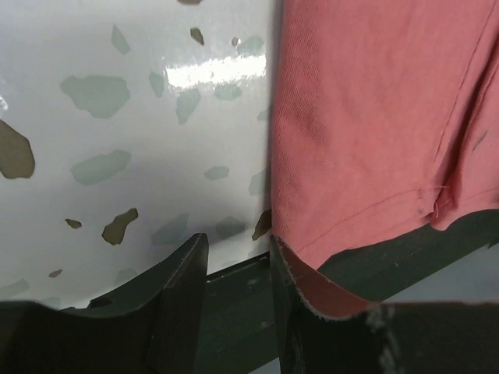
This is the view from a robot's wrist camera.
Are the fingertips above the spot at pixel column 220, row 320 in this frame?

Yes

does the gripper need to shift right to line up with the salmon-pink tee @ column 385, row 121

Yes

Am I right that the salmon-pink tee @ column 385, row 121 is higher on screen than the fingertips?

Yes

